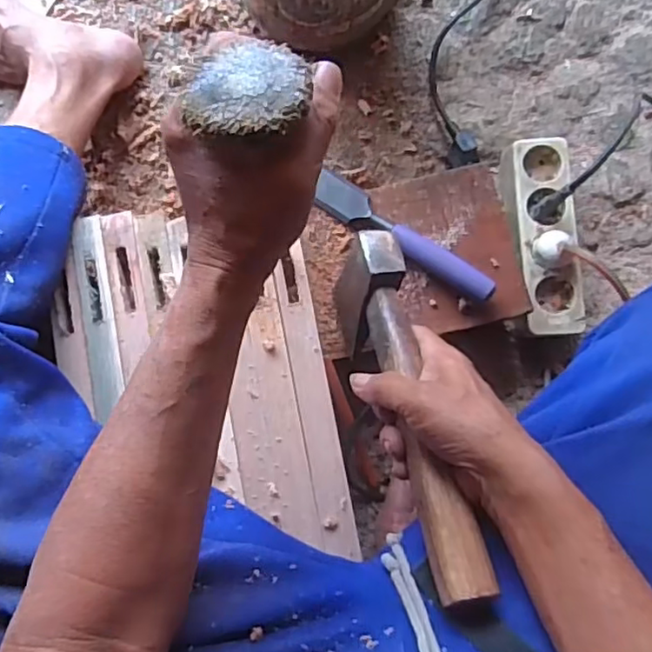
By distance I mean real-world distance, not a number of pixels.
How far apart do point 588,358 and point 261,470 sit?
0.263 m

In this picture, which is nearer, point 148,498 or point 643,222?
point 148,498

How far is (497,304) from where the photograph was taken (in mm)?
609

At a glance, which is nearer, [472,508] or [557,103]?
[472,508]

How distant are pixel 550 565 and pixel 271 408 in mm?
233

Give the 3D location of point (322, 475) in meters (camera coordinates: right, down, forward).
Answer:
(-0.007, 0.122, 0.526)

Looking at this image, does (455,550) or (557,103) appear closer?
(455,550)

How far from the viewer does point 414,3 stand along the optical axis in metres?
0.689

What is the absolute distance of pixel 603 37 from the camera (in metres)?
0.694

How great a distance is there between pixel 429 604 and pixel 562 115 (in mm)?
525

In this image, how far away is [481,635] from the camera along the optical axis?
1.317ft

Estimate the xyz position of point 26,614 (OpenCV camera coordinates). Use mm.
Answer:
(-148, 141, 296)

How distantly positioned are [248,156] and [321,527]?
343 mm

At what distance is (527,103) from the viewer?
0.693m

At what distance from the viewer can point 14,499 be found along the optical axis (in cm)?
37.6

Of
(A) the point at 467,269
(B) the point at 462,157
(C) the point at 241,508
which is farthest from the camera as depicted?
(B) the point at 462,157

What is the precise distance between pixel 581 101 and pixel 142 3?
505 millimetres

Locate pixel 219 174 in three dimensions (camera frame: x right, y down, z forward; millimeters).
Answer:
(-51, -72, 283)

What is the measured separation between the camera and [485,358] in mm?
681

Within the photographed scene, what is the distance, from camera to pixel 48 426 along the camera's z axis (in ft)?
1.357

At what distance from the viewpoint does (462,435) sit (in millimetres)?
401

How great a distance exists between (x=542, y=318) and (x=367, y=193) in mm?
208

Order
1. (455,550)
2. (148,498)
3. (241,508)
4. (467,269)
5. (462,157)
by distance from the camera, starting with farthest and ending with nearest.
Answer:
(462,157) → (467,269) → (241,508) → (455,550) → (148,498)
